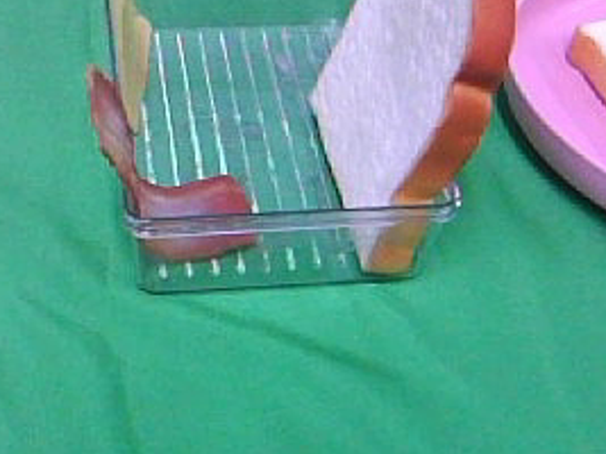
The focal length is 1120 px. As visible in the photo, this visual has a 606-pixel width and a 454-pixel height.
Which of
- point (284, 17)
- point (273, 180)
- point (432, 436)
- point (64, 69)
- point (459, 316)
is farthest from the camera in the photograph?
point (284, 17)

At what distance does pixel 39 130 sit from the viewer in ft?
1.69

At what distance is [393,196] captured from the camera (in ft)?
1.47

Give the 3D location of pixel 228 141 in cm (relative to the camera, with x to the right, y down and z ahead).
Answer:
(-3.5, -4.0, 52.1)

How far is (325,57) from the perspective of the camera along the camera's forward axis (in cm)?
57.2

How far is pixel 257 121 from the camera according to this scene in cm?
53.3

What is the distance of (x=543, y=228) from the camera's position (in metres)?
0.51

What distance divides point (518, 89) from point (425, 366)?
0.515 ft

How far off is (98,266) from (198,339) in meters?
0.06

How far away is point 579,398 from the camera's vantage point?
0.45 m

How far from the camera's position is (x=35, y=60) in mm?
546

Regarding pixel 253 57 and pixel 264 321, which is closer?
pixel 264 321

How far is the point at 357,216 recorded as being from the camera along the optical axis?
0.44 meters

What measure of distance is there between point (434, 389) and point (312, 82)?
0.18 meters

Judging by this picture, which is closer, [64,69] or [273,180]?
[273,180]

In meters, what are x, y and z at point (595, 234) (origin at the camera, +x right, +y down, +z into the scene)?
(0.130, 0.004, 0.511)

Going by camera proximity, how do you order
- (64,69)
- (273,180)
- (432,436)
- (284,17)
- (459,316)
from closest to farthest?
(432,436) < (459,316) < (273,180) < (64,69) < (284,17)

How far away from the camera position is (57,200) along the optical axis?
0.49 m

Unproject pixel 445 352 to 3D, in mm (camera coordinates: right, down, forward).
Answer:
(57, 51, 456)

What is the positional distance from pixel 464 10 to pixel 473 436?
0.16 m

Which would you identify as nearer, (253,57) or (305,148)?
(305,148)

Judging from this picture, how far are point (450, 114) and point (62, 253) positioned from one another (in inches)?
6.76

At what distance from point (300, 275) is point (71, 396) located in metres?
0.11
